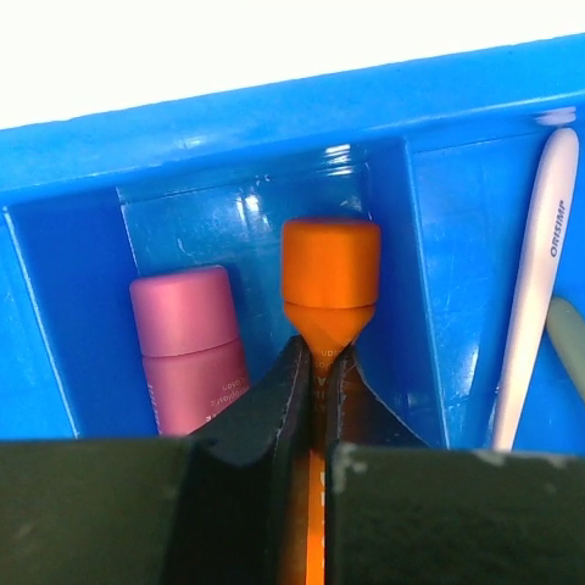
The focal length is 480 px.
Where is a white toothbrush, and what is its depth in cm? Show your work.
Location: (555, 182)
Edges: (515, 285), (551, 293)
Size in pixels = √((551 − 515)² + (293 − 285)²) = 37 px
Actual size ≈ 1.2 cm
Distance = focal length × actual size ÷ size in pixels = 480 × 1.2 ÷ 37 = 15.6 cm
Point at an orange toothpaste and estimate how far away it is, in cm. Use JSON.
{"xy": [330, 255], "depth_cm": 12.2}
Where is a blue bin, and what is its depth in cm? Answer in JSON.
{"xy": [384, 161], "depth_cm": 13.8}
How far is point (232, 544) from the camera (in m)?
0.048
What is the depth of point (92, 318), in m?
0.127
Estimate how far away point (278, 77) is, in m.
0.156
